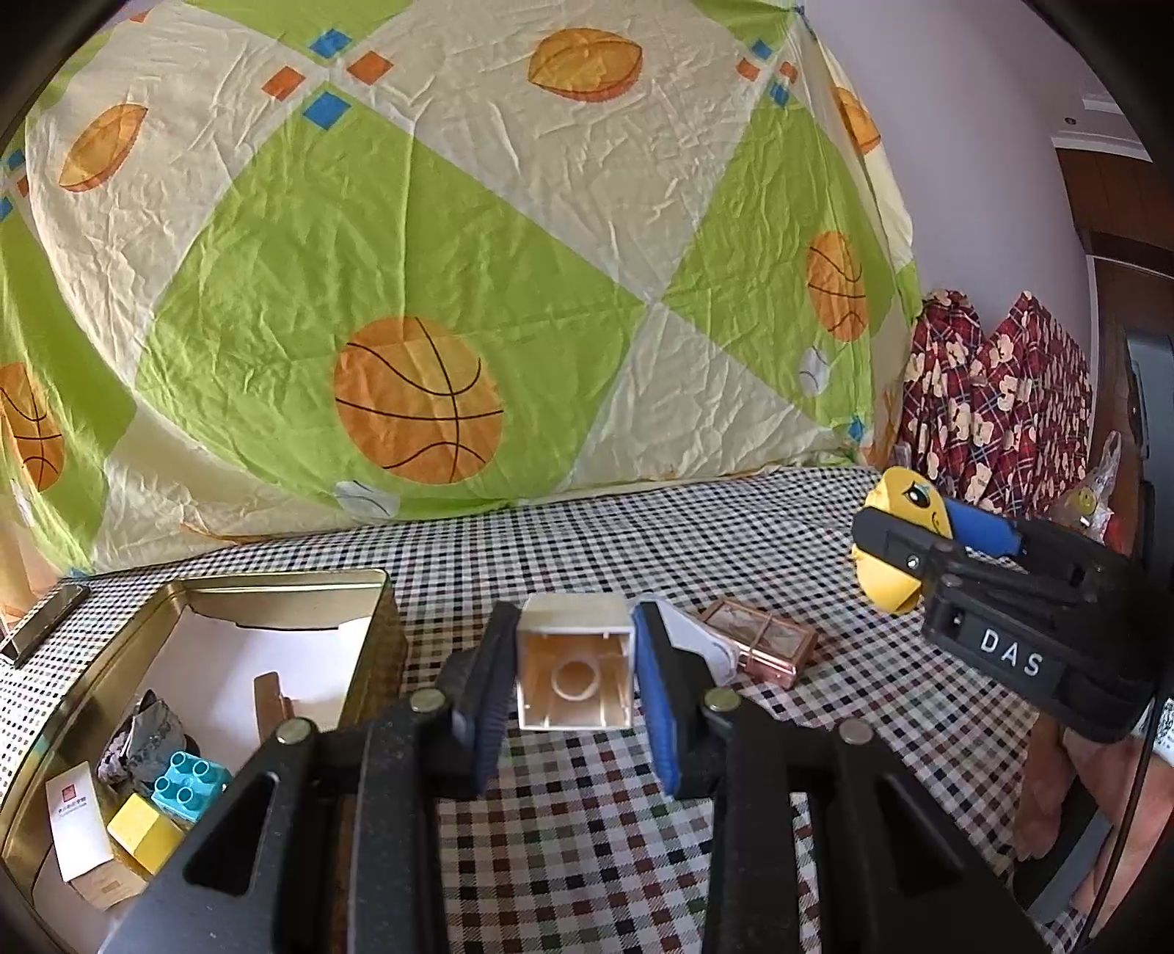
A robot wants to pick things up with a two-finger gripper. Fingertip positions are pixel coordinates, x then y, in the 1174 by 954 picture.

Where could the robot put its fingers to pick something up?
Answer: [[254, 736], [314, 716]]

